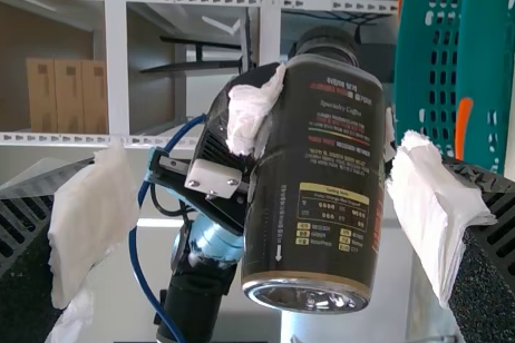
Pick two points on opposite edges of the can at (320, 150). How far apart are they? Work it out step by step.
Real size ≈ 13.2 cm
Opposite edges: (303, 310), (331, 58)
Size in the image = √((331 − 303)² + (310 − 58)²) = 254 px
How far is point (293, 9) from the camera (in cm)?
112.4
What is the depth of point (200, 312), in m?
0.438
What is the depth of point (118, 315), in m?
2.657
